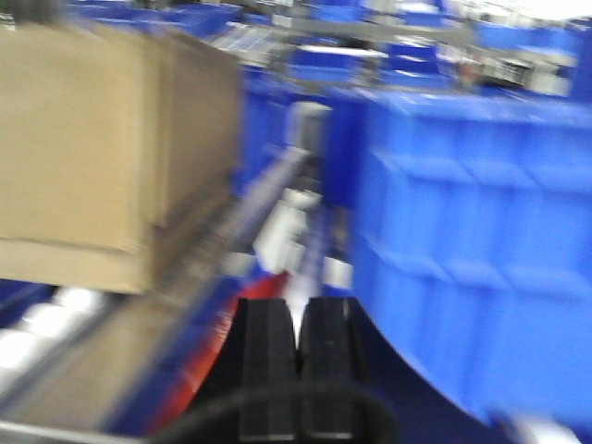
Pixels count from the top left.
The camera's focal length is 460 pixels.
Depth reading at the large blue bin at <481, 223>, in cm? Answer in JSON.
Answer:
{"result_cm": 22.6}
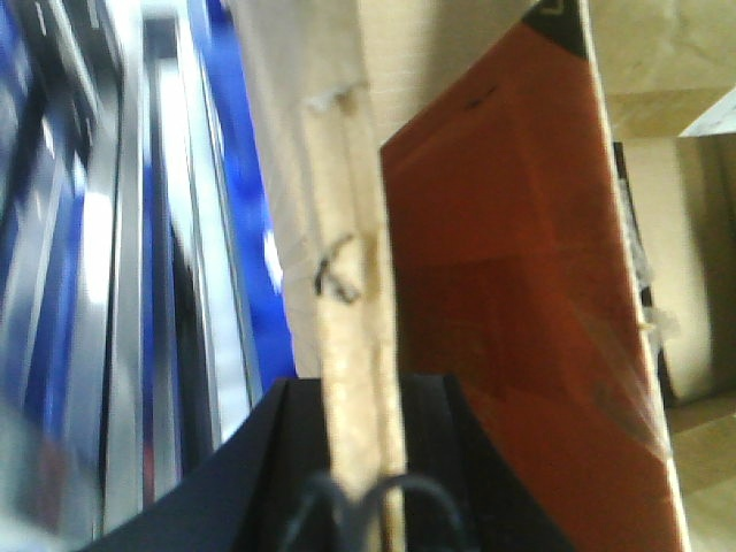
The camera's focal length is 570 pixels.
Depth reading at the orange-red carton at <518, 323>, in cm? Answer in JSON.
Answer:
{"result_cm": 19.1}
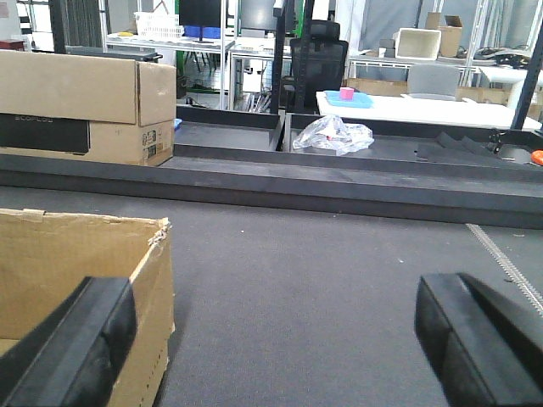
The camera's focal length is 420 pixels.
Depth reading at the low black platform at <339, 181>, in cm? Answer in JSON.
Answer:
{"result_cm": 91.1}
